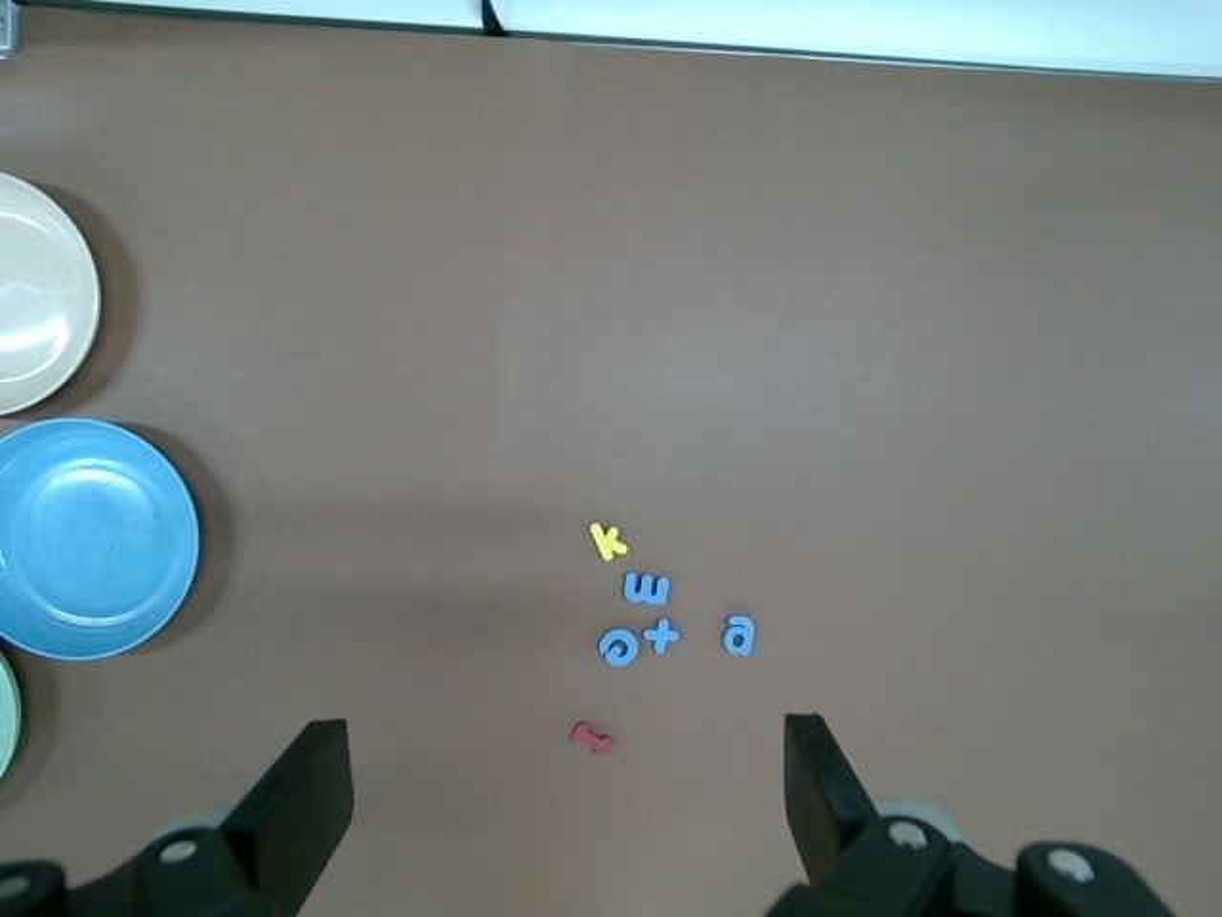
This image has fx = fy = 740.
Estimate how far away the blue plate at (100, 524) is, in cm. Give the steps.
True size ≈ 19.3 cm
Edge pixels: (99, 423), (99, 656)
Size in the image = 656 − 423 = 233 px
Distance = focal length × true size / size in the image = 740 × 19.3 / 233 = 61.3 cm
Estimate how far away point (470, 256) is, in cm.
61.5
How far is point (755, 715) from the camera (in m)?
0.636
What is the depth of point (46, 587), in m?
0.620
